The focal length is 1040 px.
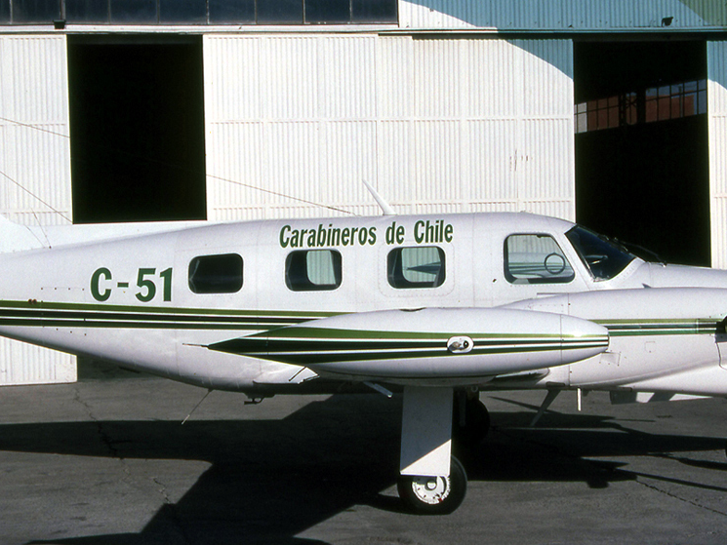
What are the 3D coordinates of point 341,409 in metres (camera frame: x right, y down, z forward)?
(-0.36, 2.18, 16.35)

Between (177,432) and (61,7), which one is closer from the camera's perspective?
(177,432)

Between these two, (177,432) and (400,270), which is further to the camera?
(177,432)

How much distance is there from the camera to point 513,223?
10811mm

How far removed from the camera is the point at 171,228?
1184cm

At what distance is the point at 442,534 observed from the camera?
914 centimetres

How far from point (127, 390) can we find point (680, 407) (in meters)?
9.78

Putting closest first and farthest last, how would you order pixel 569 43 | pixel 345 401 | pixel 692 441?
pixel 692 441
pixel 345 401
pixel 569 43

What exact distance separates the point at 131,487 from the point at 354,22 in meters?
11.8

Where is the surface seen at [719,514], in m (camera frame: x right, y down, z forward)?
(3.29, 2.24, 9.56)

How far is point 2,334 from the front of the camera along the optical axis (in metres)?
11.7

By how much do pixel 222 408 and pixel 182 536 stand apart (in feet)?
25.4

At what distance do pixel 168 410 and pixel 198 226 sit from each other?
18.5 feet

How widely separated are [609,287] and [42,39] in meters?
13.2

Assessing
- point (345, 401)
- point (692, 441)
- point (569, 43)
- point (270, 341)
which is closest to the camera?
point (270, 341)

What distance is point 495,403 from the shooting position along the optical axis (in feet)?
55.1

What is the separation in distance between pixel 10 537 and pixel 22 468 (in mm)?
3191

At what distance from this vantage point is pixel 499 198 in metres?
20.5

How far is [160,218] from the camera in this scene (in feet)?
103

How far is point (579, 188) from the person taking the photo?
3851 centimetres

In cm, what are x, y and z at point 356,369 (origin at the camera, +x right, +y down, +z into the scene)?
(-6, 81, 870)

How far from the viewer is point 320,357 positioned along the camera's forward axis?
28.4 feet

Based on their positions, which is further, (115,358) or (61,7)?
(61,7)
